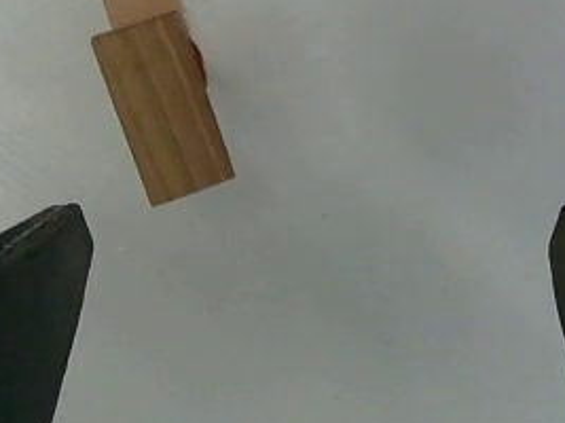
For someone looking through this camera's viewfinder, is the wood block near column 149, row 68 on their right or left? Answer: left
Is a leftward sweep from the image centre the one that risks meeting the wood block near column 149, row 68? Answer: yes
